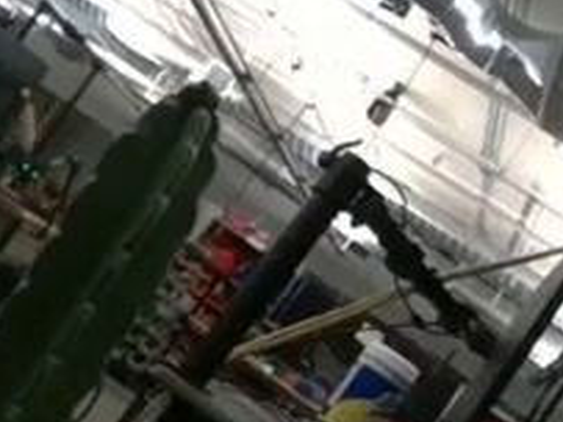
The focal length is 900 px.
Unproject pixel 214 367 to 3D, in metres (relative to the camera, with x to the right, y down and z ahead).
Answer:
(-0.094, 0.226, 1.282)

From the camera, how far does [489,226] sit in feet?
17.321

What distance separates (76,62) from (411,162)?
6.550 ft

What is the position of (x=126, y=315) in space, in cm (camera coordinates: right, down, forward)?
(-8.1, 5.6, 47.7)

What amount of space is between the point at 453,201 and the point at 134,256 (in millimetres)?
4956

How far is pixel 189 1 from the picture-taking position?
5.295 meters

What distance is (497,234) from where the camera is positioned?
529.7 centimetres

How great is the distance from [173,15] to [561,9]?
2319 mm

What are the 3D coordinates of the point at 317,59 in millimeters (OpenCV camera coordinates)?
(217, -853, 5295)

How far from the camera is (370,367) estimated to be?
1.588m

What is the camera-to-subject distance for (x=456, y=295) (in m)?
1.440

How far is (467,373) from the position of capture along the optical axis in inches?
57.25

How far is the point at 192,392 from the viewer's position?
119.9cm

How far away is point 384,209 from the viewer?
1.290 m

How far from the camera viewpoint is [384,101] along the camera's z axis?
16.986 feet
